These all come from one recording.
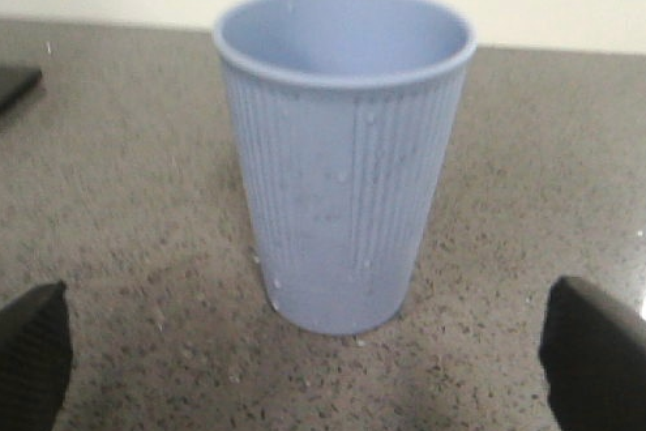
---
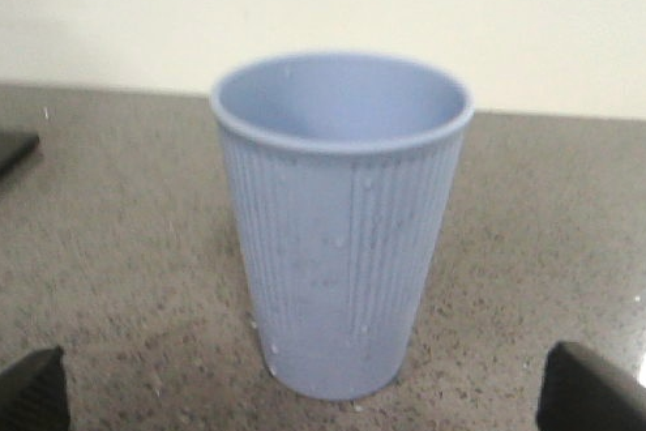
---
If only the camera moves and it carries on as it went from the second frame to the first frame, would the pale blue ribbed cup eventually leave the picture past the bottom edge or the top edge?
The top edge.
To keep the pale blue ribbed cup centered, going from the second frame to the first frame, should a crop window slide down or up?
Up.
